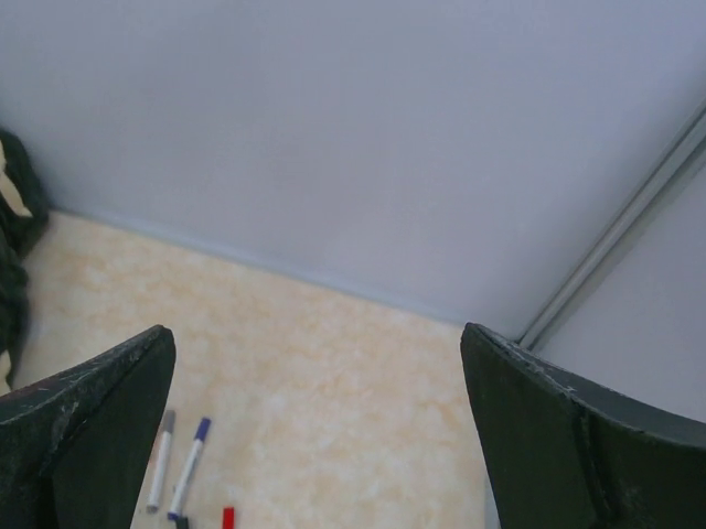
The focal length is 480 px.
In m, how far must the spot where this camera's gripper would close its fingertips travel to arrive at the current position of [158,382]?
0.049

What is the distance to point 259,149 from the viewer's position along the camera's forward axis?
2.200 ft

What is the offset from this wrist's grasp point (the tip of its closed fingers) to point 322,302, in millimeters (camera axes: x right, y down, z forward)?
(-40, 41, 633)

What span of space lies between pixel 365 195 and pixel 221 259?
28.0 centimetres

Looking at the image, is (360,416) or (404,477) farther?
(360,416)

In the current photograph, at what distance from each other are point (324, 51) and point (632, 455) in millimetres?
571

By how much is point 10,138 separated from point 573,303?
904 millimetres

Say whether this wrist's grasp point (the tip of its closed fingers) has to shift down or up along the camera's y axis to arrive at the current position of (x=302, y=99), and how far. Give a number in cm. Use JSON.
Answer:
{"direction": "up", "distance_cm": 23.2}

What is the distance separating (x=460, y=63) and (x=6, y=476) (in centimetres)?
56.7

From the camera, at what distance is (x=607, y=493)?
2.94 inches

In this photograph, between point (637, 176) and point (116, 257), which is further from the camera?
point (116, 257)

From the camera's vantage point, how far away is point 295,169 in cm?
68.2

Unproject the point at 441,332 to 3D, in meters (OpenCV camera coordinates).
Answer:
(0.144, 0.111, 0.789)

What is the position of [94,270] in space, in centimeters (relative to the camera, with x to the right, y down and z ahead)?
(-41.0, 1.0, 73.3)

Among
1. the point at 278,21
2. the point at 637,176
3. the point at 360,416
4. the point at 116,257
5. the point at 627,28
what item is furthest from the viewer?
the point at 116,257

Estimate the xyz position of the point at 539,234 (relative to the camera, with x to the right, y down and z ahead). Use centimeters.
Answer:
(25.9, -4.2, 67.6)

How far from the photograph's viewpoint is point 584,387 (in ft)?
0.322

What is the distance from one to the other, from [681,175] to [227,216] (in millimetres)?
612

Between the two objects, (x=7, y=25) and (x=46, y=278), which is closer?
(x=7, y=25)

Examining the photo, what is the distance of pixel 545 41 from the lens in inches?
20.07

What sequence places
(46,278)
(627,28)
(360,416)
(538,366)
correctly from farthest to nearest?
(46,278) > (360,416) > (627,28) > (538,366)

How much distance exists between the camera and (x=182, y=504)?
53.9cm

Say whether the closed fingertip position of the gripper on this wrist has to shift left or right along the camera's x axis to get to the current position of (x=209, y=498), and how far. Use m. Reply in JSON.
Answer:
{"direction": "left", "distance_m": 0.159}

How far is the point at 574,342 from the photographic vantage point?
678mm

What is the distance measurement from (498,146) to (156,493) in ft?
1.915

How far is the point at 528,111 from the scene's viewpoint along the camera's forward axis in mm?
564

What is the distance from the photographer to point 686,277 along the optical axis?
494 millimetres
